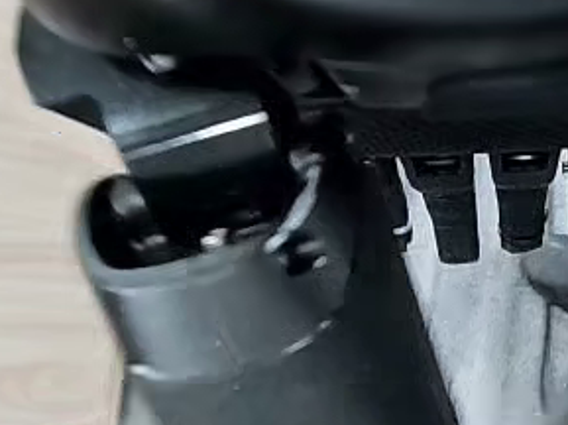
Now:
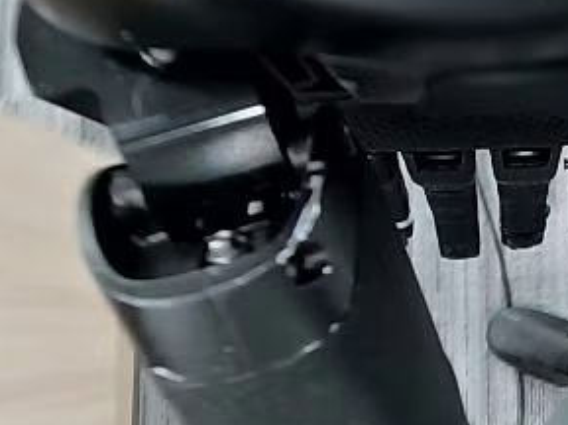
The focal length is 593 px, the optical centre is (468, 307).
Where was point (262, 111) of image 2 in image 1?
on the gripper
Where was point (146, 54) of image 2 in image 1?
on the gripper
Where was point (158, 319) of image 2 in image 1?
on the gripper
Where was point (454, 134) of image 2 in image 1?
on the gripper
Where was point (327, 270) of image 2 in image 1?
on the gripper
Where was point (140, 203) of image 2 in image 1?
on the gripper
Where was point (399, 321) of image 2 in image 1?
on the gripper
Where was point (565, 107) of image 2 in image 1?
on the gripper
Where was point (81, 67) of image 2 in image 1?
on the gripper
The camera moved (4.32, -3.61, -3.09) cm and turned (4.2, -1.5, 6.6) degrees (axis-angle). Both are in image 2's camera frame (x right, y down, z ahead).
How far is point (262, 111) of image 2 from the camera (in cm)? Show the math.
Same point in image 1: it moves with the camera, so can't triangulate
Estimated depth ≈ 5.1 cm
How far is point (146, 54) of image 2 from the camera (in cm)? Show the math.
Same point in image 1: it moves with the camera, so can't triangulate
Estimated depth ≈ 4.7 cm
